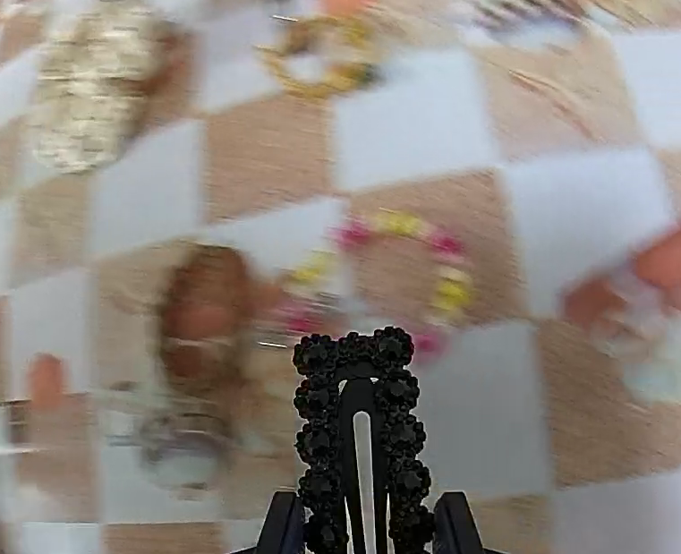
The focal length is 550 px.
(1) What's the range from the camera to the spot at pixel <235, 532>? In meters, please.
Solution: 0.203 meters
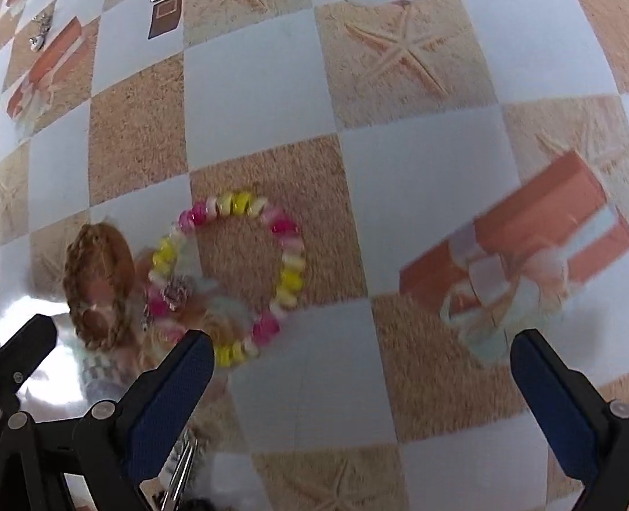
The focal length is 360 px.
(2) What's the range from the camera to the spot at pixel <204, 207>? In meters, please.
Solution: 0.139 meters
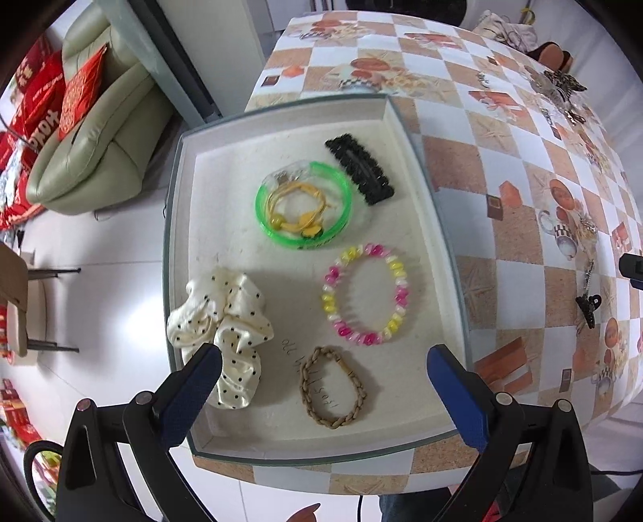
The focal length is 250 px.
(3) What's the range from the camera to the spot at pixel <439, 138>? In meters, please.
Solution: 0.207 meters
